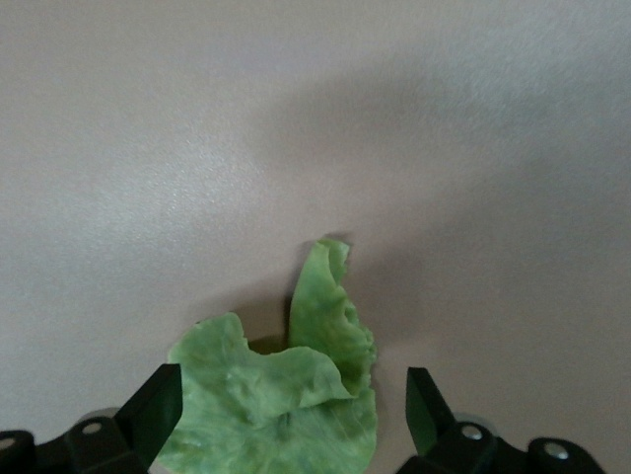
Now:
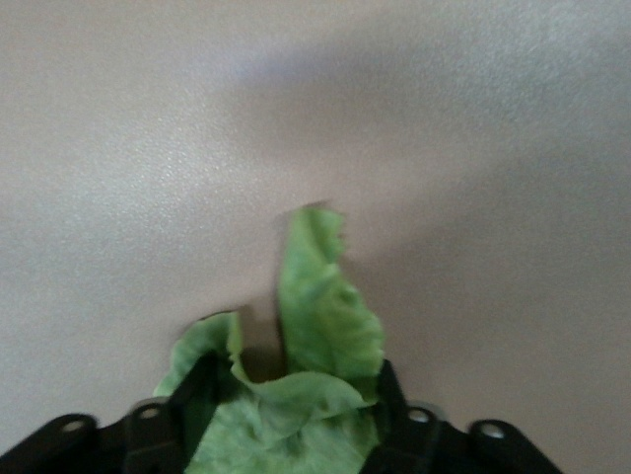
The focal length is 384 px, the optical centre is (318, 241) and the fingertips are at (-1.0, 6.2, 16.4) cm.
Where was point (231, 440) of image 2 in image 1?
[227, 426]
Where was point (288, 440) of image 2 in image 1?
[278, 423]
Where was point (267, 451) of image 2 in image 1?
[258, 432]
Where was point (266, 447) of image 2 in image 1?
[258, 428]
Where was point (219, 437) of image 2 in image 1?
[217, 423]
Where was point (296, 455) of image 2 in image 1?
[281, 440]
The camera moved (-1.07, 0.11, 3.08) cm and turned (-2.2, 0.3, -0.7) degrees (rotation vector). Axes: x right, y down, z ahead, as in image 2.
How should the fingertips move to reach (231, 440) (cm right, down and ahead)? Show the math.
Same point in image 1: (227, 426)
Lens distortion: small
Corrected for the turn = (227, 426) rotated by (2.2, -0.3, 0.7) degrees = (224, 407)
Shift in y = 407 - 440 = -33 px
Pixels from centre = 407 - 241 = 166 px
Depth = (focal length · move down - pixels from centre · move ahead) / shift = (384 · 0.11 - 166 · 3.08) / (-33) = (42.24 - 511.28) / (-33) = -469.04 / (-33) = 14.2 cm
Right of the camera ≈ -3.3 cm
Down from the camera ≈ 7.5 cm
From the fingertips = (right, down, depth) - fingertips = (-3.3, 7.5, 14.2) - (-1.0, 6.2, 16.4) = (-2.3, 1.3, -2.2) cm
Between the fingers? maybe
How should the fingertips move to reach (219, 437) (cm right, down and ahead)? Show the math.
Same point in image 1: (217, 423)
Lens distortion: small
Corrected for the turn = (217, 423) rotated by (2.2, -0.3, 0.7) degrees = (215, 404)
Shift in y = 404 - 437 = -33 px
Pixels from centre = 404 - 241 = 163 px
Depth = (focal length · move down - pixels from centre · move ahead) / shift = (384 · 0.11 - 163 · 3.08) / (-33) = (42.24 - 502.04) / (-33) = -459.8 / (-33) = 13.9 cm
Right of the camera = (x - centre x) · depth / focal length = (219 - 318) · 13.9 / 384 = -3.6 cm
Down from the camera = (y - centre y) · depth / focal length = (437 - 241) · 13.9 / 384 = 7.1 cm
From the fingertips = (right, down, depth) - fingertips = (-3.6, 7.1, 13.9) - (-1.0, 6.2, 16.4) = (-2.6, 0.9, -2.5) cm
Between the fingers? maybe
